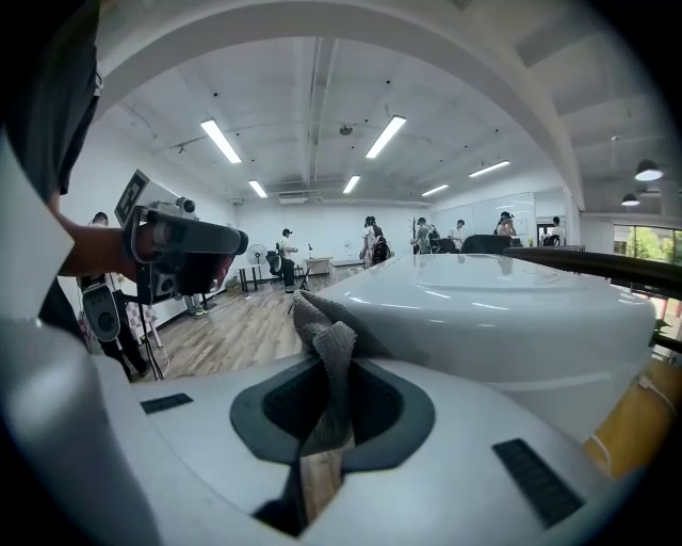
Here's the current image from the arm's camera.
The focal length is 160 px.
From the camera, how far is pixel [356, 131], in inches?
The depth is 114.5 inches.

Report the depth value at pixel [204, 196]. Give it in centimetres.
Maybe 346.3 centimetres.

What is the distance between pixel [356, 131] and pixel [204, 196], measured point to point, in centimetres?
roughly 428.5 centimetres

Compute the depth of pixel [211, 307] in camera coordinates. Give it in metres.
I'd estimate 3.134 metres.

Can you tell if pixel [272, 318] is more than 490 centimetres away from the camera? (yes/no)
No

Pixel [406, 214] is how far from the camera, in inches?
It's 233.3 inches away.

